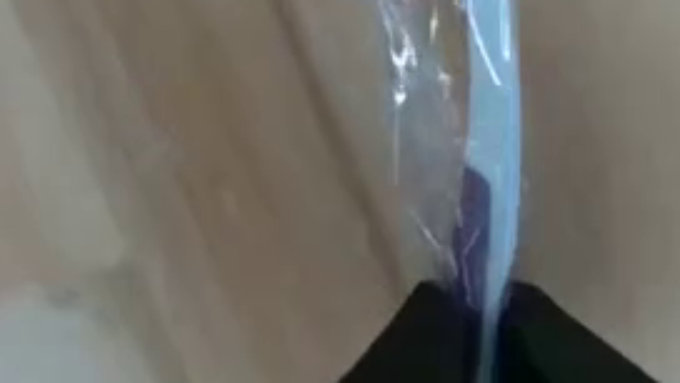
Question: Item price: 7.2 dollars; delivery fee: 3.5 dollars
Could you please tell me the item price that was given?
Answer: 7.2 dollars

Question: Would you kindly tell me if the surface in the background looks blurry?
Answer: Yes, the background surface looks blurry.

Question: How far away does the wrapped blue toothbrush at (461, 51) sit from the point where this was shot?
Answer: 10.0 centimeters

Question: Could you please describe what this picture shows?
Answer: A long, light blue item with a dark purple part, in clear shiny plastic, is at the tips of a black gripper above a blurry tan surface.

Question: Looking at this photo, what's the depth of the point at (201, 56)?
Answer: 10.6 centimeters

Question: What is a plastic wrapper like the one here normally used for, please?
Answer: Keeping a product clean and protected

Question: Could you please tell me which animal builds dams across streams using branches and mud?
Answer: The beaver

